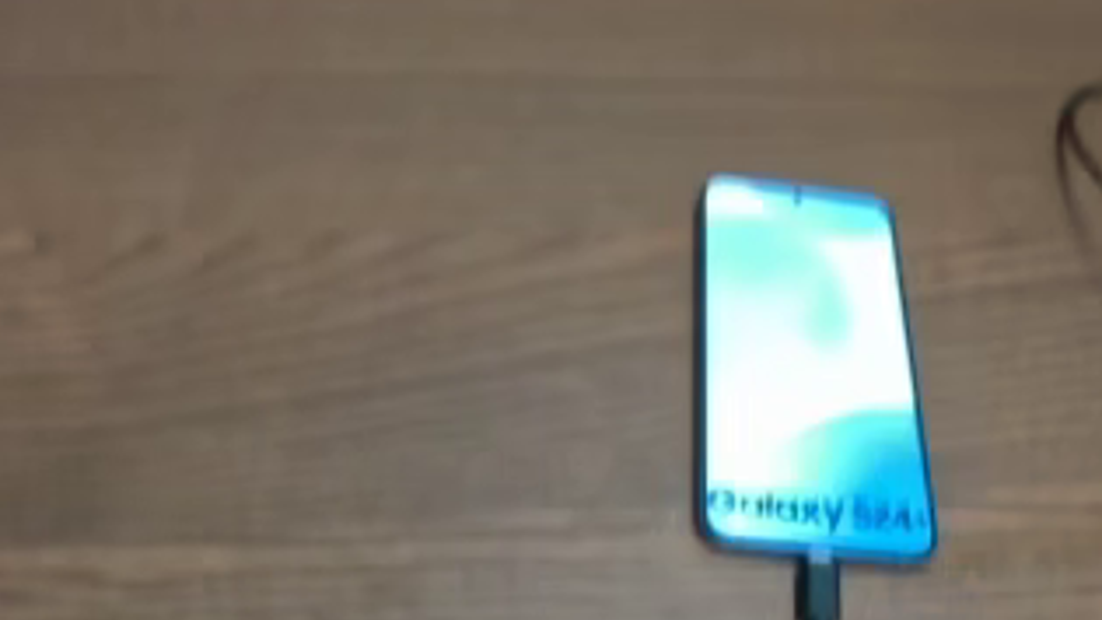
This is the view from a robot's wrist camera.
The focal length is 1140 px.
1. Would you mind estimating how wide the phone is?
7.4 centimeters.
